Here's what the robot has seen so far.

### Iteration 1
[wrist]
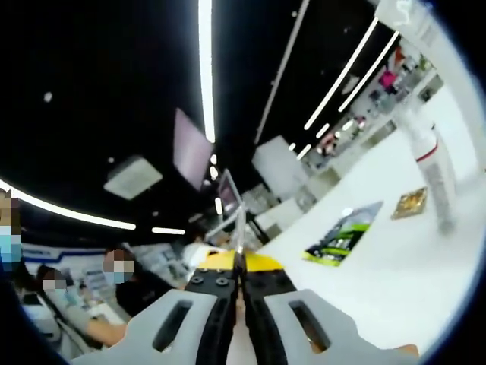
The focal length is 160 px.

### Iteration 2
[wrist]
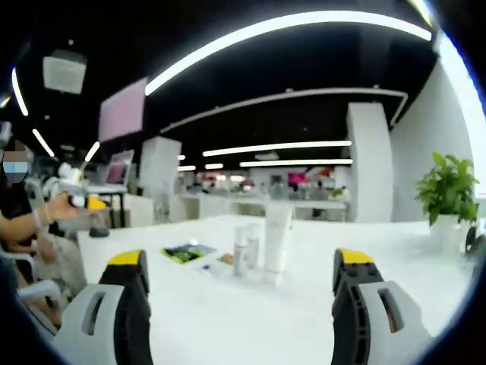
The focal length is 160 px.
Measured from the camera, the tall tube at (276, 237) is 0.32m away.
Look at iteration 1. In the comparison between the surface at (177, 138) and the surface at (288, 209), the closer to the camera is the surface at (177, 138).
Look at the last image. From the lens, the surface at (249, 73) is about 2.20m away.
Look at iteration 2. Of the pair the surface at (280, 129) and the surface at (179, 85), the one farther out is the surface at (280, 129).
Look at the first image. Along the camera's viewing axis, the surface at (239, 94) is 2.76m out.
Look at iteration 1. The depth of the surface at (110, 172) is 2.07m.
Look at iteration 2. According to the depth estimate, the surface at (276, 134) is 4.25m from the camera.
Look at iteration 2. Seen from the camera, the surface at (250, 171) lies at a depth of 5.24m.
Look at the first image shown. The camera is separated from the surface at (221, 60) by 1.93m.
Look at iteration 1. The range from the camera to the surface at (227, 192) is 1.00m.
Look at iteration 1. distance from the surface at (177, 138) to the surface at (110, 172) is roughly 2.06m
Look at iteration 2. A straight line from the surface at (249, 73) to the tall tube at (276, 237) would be 2.65m long.
